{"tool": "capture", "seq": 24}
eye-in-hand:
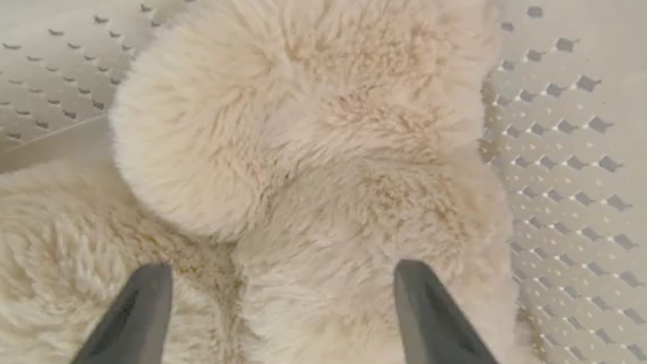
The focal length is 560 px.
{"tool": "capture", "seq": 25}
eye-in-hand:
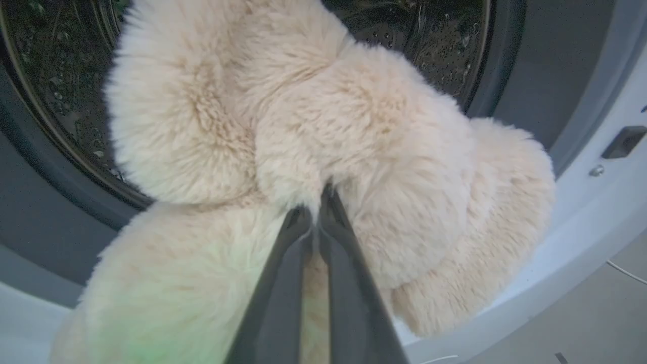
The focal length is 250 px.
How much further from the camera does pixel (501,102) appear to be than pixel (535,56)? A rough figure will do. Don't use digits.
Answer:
one inch
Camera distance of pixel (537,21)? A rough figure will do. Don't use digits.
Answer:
five inches
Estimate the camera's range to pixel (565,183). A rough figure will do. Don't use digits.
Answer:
six inches
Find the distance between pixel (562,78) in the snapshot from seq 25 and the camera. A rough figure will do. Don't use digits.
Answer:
five inches
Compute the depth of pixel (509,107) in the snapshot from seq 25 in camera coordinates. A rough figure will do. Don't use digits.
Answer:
seven inches
